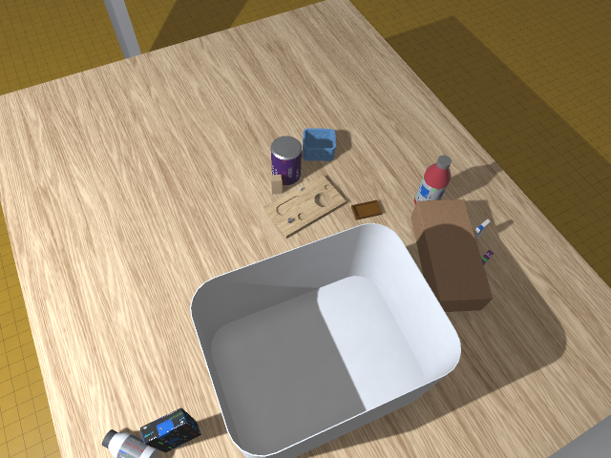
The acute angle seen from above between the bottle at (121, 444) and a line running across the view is 24 deg.
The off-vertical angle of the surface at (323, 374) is 90 deg.
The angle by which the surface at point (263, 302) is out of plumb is 0 deg.
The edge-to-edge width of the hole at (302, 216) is 2.1 cm.
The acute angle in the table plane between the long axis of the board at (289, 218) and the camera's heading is 52 deg.
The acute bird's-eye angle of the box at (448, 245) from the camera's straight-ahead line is 7 deg.
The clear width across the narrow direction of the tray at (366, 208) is 3.5 cm.
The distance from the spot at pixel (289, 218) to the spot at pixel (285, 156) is 14.4 cm.
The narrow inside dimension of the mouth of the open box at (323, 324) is 29.3 cm.
